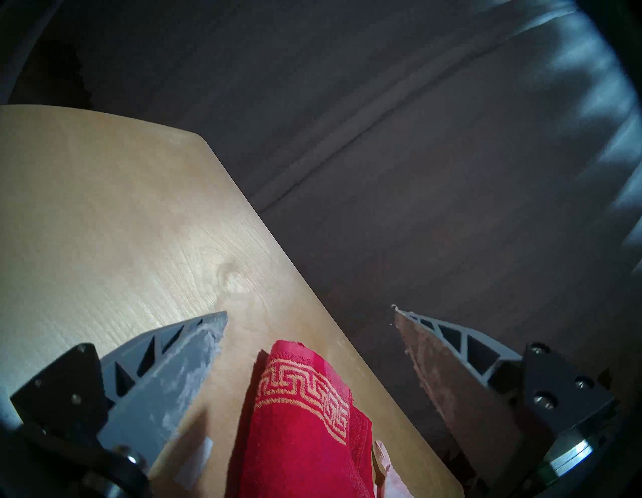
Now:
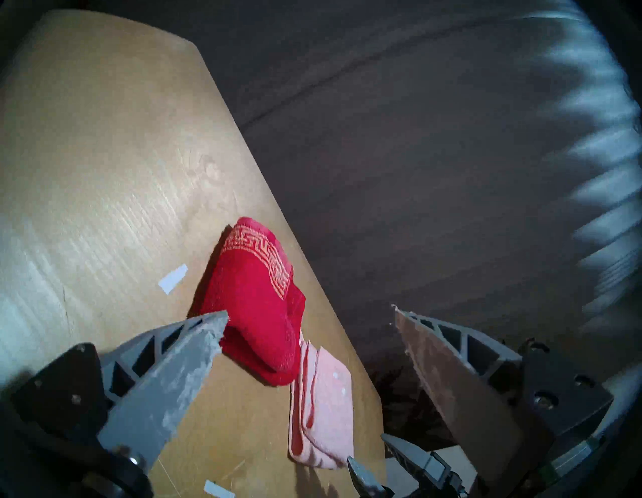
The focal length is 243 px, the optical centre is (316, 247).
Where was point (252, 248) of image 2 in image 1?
[296, 397]
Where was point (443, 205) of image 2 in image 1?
[489, 250]
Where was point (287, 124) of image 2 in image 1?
[307, 200]
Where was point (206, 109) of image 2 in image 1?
[218, 207]
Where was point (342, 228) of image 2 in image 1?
[383, 295]
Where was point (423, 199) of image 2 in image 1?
[467, 248]
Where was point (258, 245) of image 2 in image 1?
[304, 387]
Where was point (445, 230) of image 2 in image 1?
[498, 276]
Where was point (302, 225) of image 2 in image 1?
[339, 298]
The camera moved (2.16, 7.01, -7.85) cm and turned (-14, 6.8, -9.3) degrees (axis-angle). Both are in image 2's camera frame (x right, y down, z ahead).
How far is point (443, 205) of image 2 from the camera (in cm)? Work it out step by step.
In image 1: (489, 250)
Lens distortion: too large to triangulate
Depth ≈ 104.8 cm
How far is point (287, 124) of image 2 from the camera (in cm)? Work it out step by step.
In image 1: (307, 200)
Lens distortion: small
Corrected for the turn = (307, 200) rotated by (14, -6.8, 9.3) degrees = (289, 130)
Shift in y = 130 − 124 = 6 px, too small to triangulate
Depth ≈ 98.9 cm
